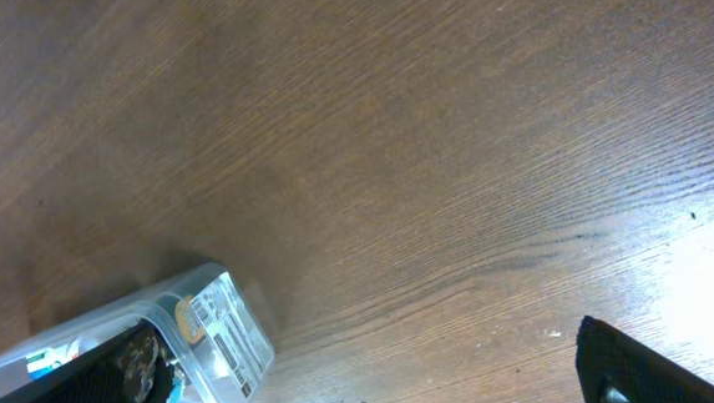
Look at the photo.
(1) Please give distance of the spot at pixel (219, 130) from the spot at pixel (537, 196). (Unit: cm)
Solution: 24.6 centimeters
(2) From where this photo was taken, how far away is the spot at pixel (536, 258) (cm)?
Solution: 29.7 centimeters
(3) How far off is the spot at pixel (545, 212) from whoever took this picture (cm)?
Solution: 28.6 centimeters
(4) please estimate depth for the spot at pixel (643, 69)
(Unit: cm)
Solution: 24.9 centimeters
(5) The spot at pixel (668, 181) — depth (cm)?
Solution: 26.4 centimeters
